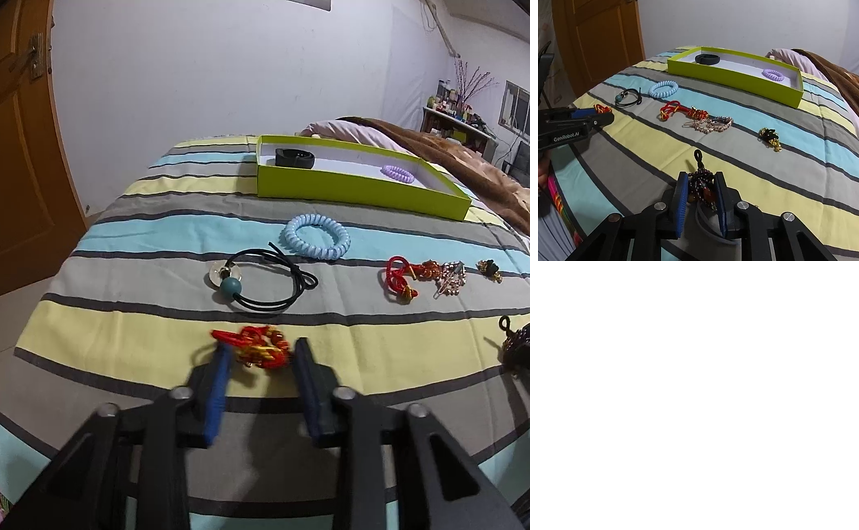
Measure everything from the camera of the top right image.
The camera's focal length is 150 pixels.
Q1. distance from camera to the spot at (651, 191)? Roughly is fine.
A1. 13 centimetres

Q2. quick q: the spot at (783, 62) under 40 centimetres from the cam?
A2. Nope

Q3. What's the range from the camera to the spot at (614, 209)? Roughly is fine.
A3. 11 centimetres

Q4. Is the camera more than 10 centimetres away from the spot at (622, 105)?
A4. Yep

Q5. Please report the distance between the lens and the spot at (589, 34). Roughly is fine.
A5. 84 centimetres

